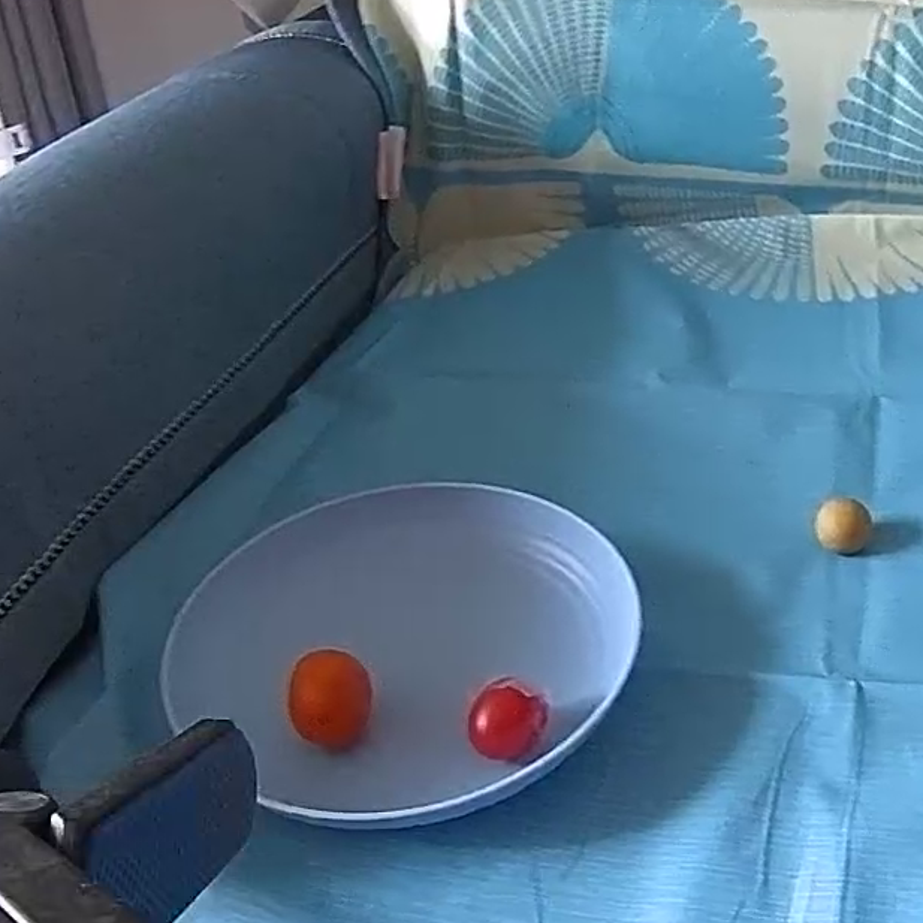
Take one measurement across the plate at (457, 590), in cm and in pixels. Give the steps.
Real span ~ 19.4 cm
Edges: (164, 703), (639, 608)
Apparent span = sqrt((639 - 164)**2 + (703 - 608)**2) = 484 px
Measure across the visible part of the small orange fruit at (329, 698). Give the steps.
Real span ~ 3.8 cm
Edges: (329, 649), (329, 750)
Apparent span = 750 - 649 = 101 px
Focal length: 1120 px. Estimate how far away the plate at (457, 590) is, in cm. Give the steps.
Distance from the camera = focal length * real span / apparent span = 1120 * 19.4 / 484 = 44.9 cm
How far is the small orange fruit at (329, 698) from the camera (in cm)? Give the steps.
Distance from the camera = focal length * real span / apparent span = 1120 * 3.8 / 101 = 42.1 cm
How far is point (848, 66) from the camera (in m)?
0.710
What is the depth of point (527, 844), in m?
0.381
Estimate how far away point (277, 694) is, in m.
0.434
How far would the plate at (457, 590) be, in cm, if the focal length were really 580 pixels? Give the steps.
Distance from the camera = focal length * real span / apparent span = 580 * 19.4 / 484 = 23.2 cm
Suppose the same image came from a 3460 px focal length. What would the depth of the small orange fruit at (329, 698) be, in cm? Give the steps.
Distance from the camera = focal length * real span / apparent span = 3460 * 3.8 / 101 = 130.2 cm
